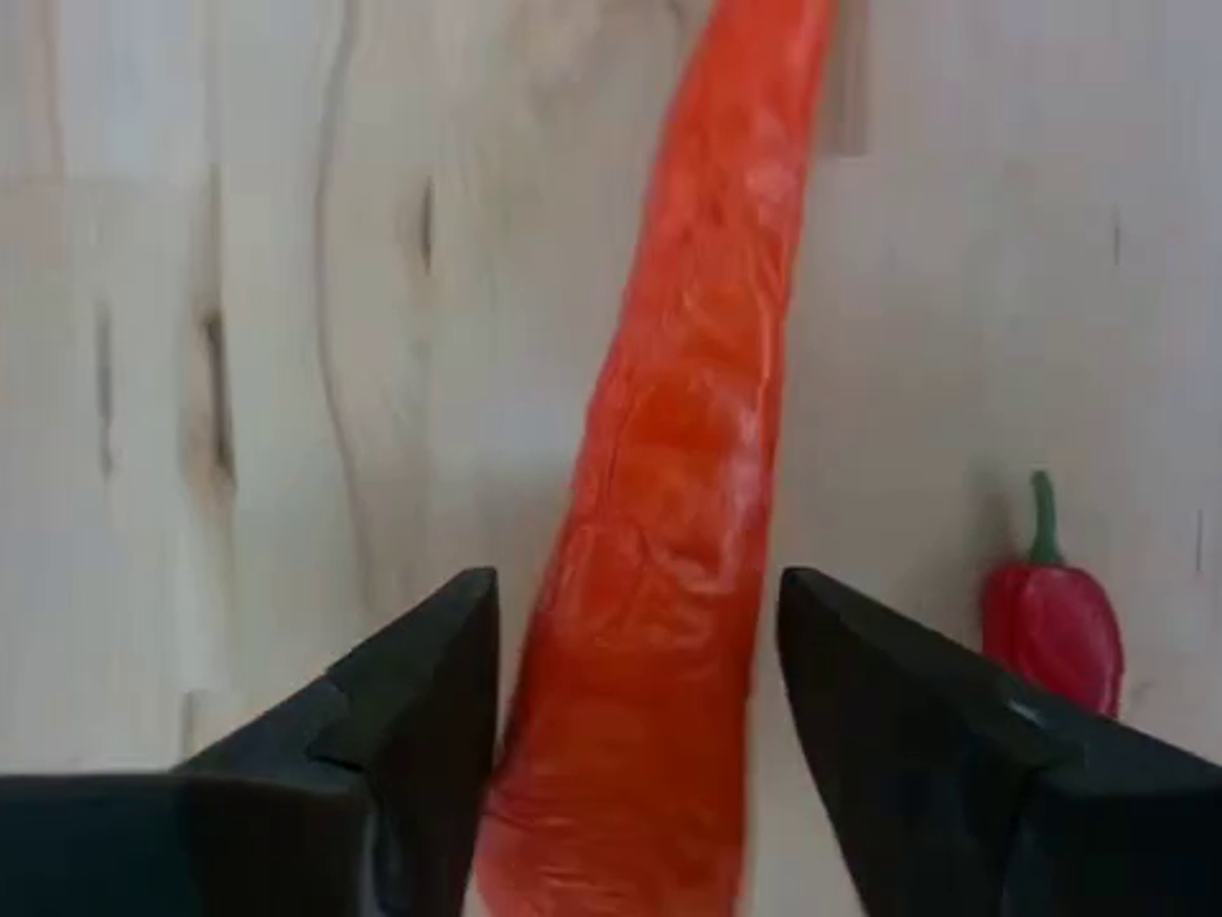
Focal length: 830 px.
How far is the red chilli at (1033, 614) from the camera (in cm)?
10.4
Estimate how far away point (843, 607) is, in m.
0.091
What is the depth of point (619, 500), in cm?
9.1
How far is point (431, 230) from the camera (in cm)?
12.7
